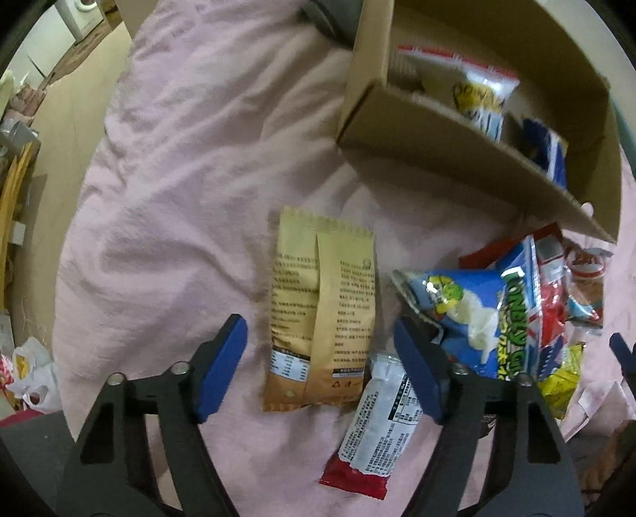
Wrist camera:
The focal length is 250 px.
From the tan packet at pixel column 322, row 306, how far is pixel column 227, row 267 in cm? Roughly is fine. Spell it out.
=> Six centimetres.
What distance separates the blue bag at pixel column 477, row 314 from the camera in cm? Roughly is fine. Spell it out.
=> Ten centimetres.
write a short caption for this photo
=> a gripper hovers over assorted packets scattered on a pink cloth beside an open box.
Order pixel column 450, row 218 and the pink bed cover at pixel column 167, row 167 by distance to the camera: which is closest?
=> The pink bed cover at pixel column 167, row 167.
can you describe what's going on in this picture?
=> a gripper with two dark jaws and blue pads is reaching over a wrinkled pale pink cloth. several snack-style packets lie on the cloth, including a tan one, a silver and red one, and a colourful pile on the right. an open box at the top right has a couple more packets inside.
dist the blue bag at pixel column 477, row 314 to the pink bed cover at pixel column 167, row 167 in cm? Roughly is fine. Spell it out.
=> Nineteen centimetres.
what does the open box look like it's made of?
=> brown cardboard
